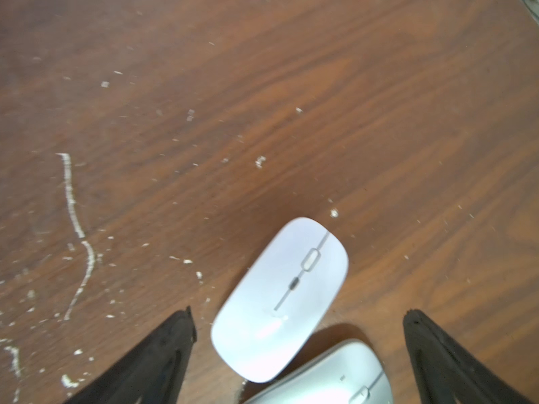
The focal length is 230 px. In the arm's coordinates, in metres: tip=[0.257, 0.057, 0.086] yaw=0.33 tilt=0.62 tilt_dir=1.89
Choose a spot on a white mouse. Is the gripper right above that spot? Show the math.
White mouse: pixel (278, 297)
Spot straight below the gripper: (294, 292)
Gap right in the image ≈ -0.011 m
Gap up in the image ≈ -0.004 m
Image right, in the arm's axes = (cos(yaw), sin(yaw)) = (cos(0.33), sin(0.33)) = (0.946, 0.324)
Image up, in the arm's axes = (-sin(yaw), cos(yaw)) = (-0.324, 0.946)
Move = gap right × image right + gap up × image up = -0.011 × (0.946, 0.324) + (-0.004) × (-0.324, 0.946) = (-0.009, -0.007) m
Goal = tip + move = (0.257, 0.057) + (-0.009, -0.007) = (0.248, 0.050) m
Distance to move = √((-0.009)² + (-0.007)²) = 0.011 m
Lined up (within 0.02 m)? 0.011 < 0.02, so yes
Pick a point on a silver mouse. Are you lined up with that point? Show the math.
Silver mouse: pixel (334, 374)
Spot straight below the gripper: (294, 292)
Gap right in the image ≈ 0.026 m
Gap up in the image ≈ -0.049 m
Image right, in the arm's axes = (cos(yaw), sin(yaw)) = (cos(0.33), sin(0.33)) = (0.946, 0.324)
Image up, in the arm's axes = (-sin(yaw), cos(yaw)) = (-0.324, 0.946)
Move = gap right × image right + gap up × image up = 0.026 × (0.946, 0.324) + (-0.049) × (-0.324, 0.946) = (0.040, -0.038) m
Goal = tip + move = (0.257, 0.057) + (0.040, -0.038) = (0.297, 0.019) m
Distance to move = √(0.040² + (-0.038)²) = 0.055 m
Lined up (within 0.02 m)? 0.055 ≥ 0.02, so no
